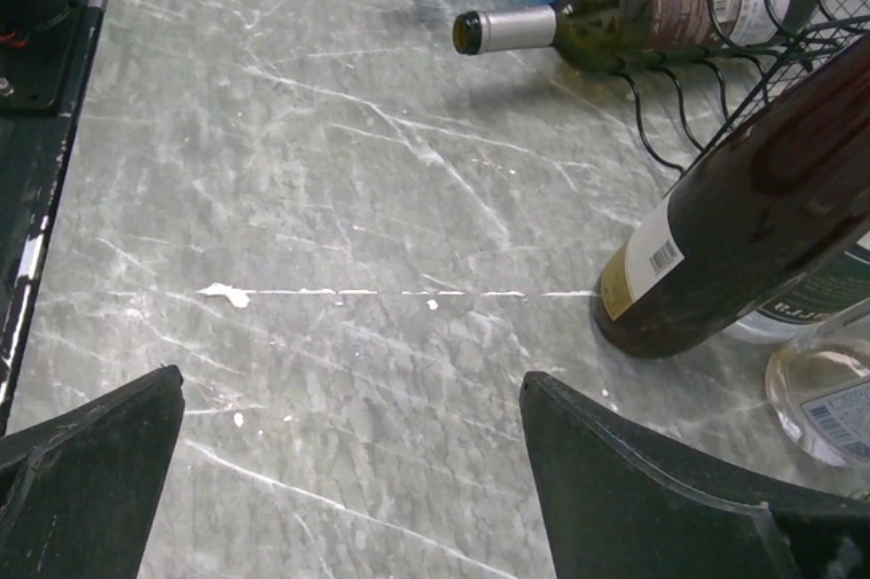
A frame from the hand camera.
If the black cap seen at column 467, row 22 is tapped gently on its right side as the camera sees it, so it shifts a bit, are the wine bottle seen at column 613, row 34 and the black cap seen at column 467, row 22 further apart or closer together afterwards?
further apart
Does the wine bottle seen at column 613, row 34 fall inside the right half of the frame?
yes
